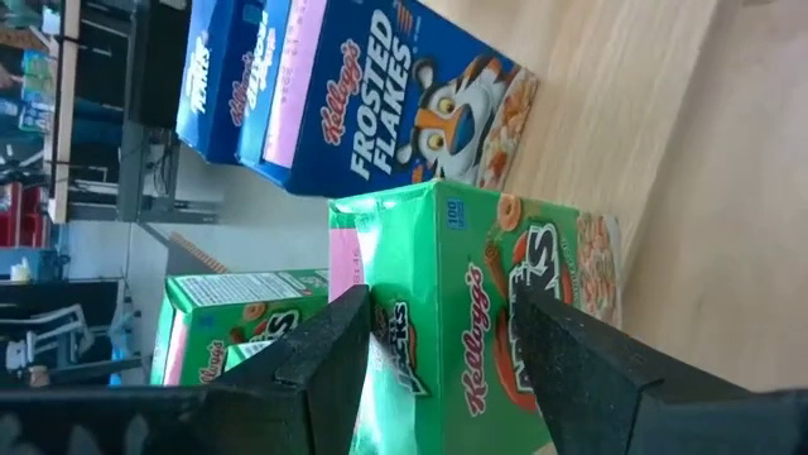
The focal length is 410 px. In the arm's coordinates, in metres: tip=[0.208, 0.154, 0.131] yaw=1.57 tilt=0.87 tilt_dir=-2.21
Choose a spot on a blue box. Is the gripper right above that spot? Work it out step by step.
Blue box: at (394, 109)
Spot straight below the gripper: (445, 302)
Offset right in the image: about -0.030 m
Offset up in the image: about 0.067 m
Image right, in the arm's axes = (cos(yaw), sin(yaw)) = (cos(1.57), sin(1.57)) = (0.001, 1.000)
Image up, in the arm's axes = (-sin(yaw), cos(yaw)) = (-1.000, 0.001)
Move = offset right * image right + offset up * image up = -0.030 * (0.001, 1.000) + 0.067 * (-1.000, 0.001) = (-0.067, -0.030) m
Goal = tip + move = (0.208, 0.154) + (-0.067, -0.030) = (0.141, 0.124) m
Distance to move = sqrt((-0.067)^2 + (-0.030)^2) = 0.073 m
Lined up (within 0.02 m)? 0.073 >= 0.02, so no
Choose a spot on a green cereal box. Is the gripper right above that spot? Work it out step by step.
Green cereal box: at (442, 242)
Spot straight below the gripper: (445, 302)
Offset right in the image: about 0.013 m
Offset up in the image: about 0.015 m
Image right, in the arm's axes = (cos(yaw), sin(yaw)) = (cos(1.57), sin(1.57)) = (0.001, 1.000)
Image up, in the arm's axes = (-sin(yaw), cos(yaw)) = (-1.000, 0.001)
Move = offset right * image right + offset up * image up = 0.013 * (0.001, 1.000) + 0.015 * (-1.000, 0.001) = (-0.015, 0.013) m
Goal = tip + move = (0.208, 0.154) + (-0.015, 0.013) = (0.193, 0.167) m
Distance to move = sqrt((-0.015)^2 + 0.013^2) = 0.01985 m
Lined up (within 0.02 m)? 0.01985 < 0.02, so yes
